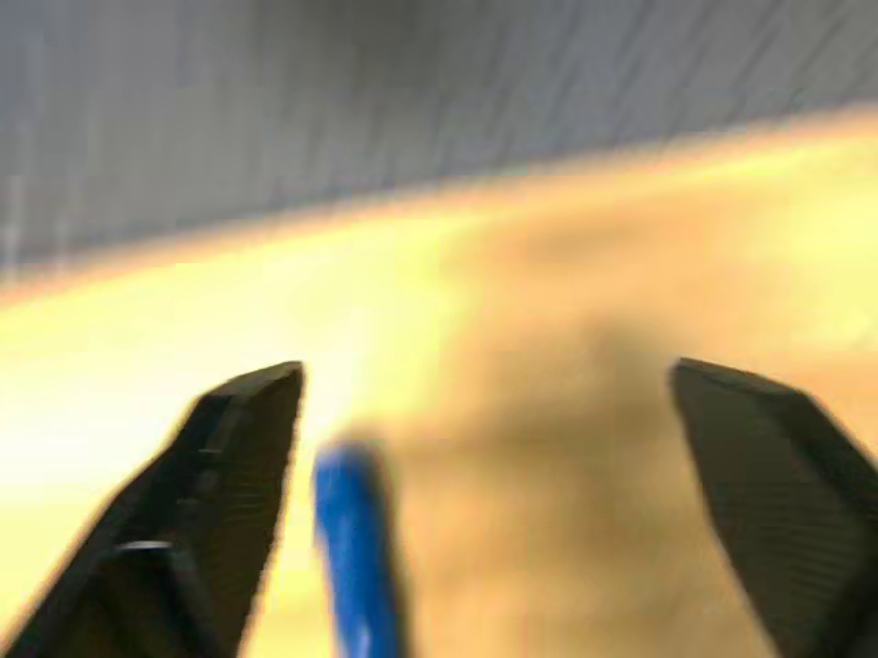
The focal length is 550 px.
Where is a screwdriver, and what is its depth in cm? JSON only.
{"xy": [354, 542], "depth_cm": 16.3}
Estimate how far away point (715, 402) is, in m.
0.087
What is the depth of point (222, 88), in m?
0.201
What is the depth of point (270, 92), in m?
0.205
